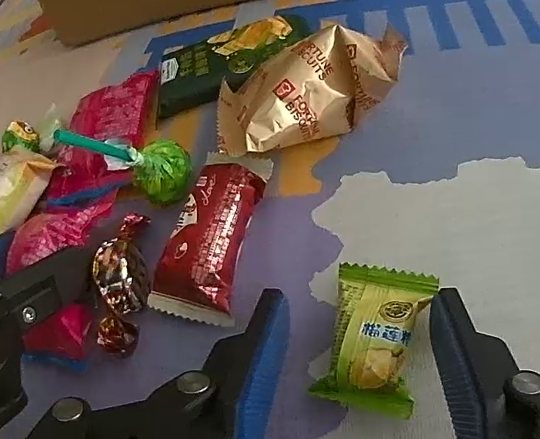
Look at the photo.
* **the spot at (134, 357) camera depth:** 147 millimeters
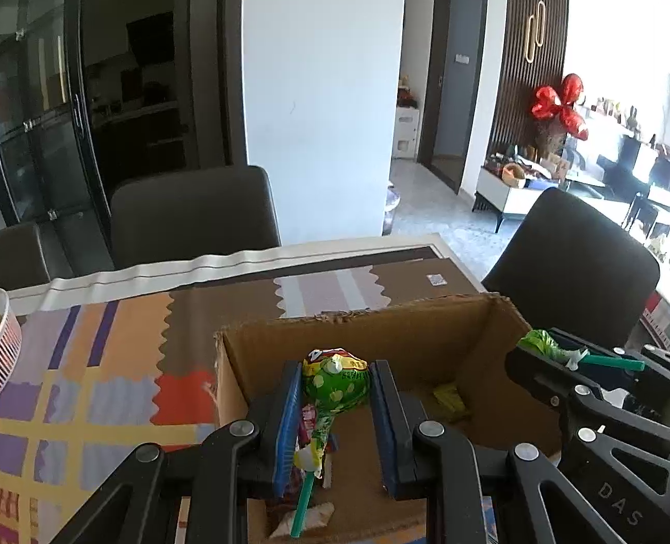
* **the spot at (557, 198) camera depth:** 594 millimeters
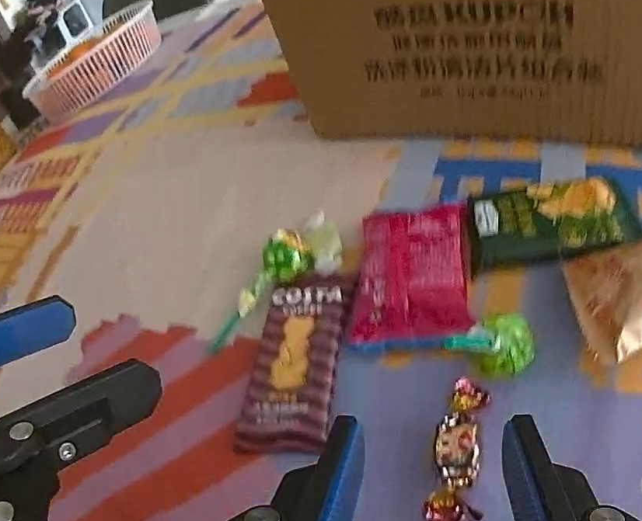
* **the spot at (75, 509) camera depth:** 212 millimeters
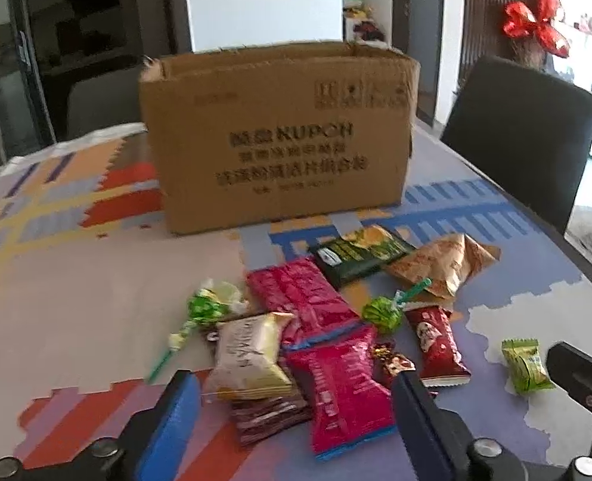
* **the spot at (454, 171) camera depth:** 429 millimeters
